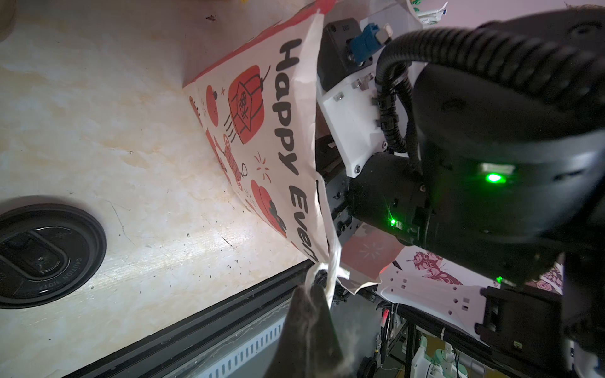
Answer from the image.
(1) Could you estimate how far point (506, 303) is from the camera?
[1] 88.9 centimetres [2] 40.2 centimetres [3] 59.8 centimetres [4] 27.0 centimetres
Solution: 4
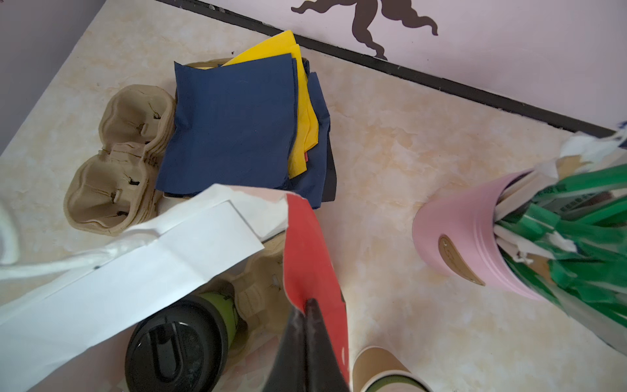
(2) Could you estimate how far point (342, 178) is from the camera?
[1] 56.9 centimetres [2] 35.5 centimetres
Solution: 2
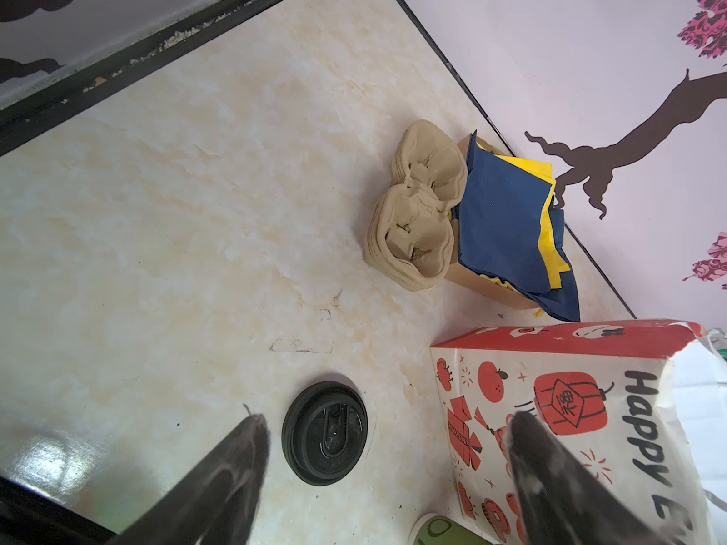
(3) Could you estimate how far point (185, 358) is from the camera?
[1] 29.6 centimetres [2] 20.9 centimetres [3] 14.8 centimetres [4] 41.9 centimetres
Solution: 1
